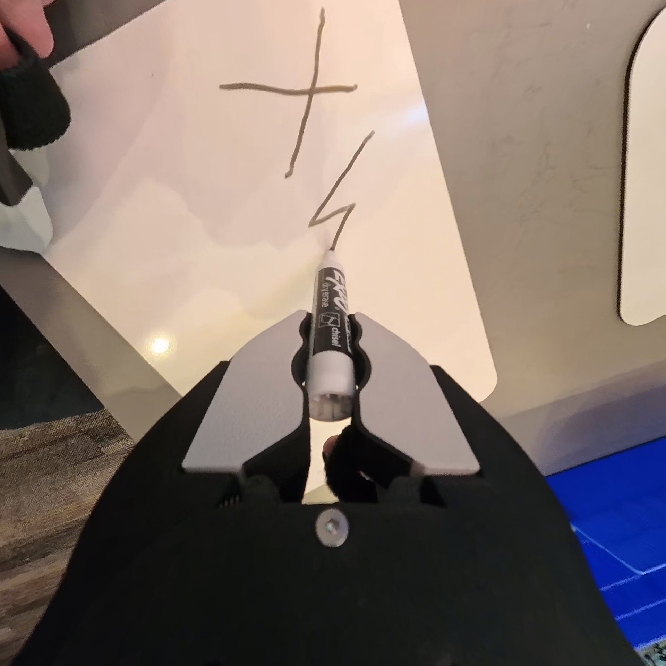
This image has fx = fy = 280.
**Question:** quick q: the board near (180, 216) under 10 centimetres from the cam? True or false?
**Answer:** False

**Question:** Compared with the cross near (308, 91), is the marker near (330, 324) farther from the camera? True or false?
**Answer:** False

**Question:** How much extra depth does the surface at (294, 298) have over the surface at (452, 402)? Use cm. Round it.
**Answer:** 11 centimetres

